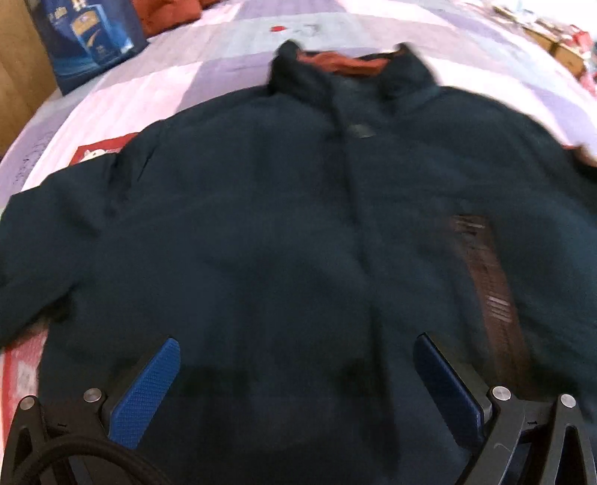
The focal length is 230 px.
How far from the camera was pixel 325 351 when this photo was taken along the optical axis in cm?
14.0

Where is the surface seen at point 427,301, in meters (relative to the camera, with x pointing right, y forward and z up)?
(0.091, 0.147, -0.037)

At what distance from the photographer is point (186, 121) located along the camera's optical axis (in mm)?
208

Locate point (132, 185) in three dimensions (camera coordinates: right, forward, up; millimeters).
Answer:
(-156, 181, 60)

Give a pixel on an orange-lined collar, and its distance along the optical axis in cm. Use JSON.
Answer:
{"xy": [335, 62], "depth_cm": 22.9}

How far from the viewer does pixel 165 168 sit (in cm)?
18.4

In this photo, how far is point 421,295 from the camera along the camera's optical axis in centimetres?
15.0

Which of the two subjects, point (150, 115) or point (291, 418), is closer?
point (291, 418)

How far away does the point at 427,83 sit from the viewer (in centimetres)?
19.8

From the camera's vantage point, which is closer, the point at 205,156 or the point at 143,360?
the point at 143,360

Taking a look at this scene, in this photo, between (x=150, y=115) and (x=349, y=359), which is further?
(x=150, y=115)

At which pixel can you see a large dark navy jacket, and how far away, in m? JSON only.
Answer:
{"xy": [283, 231], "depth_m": 0.168}

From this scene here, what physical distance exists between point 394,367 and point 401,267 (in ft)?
0.231

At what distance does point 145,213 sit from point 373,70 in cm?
29.8

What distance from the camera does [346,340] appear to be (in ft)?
0.466

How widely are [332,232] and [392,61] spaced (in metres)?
0.240

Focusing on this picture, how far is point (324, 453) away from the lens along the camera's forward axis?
10.6cm

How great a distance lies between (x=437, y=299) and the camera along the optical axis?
147mm

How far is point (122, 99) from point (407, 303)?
50.5 centimetres
